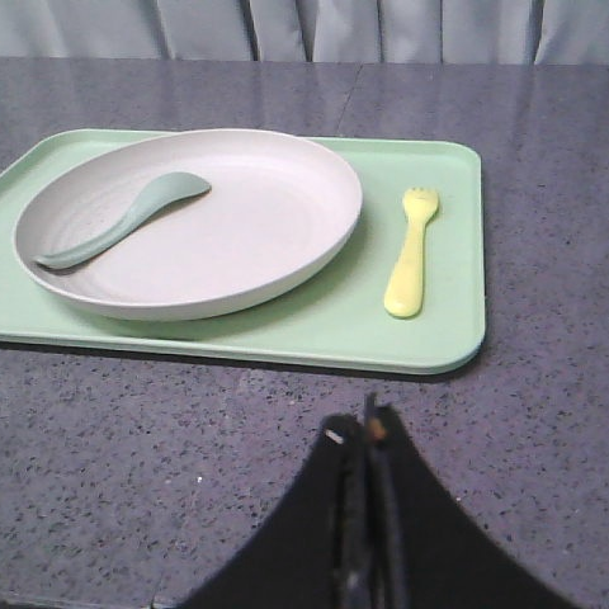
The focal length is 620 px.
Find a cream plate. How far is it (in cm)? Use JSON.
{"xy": [279, 212], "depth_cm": 45.3}
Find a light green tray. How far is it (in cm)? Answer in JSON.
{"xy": [333, 322], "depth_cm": 35.6}
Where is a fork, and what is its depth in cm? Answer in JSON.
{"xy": [420, 202], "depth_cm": 44.2}
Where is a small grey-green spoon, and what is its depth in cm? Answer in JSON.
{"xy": [174, 187], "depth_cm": 45.8}
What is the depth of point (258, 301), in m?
0.348
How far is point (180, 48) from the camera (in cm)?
74.6
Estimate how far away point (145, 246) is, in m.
0.420
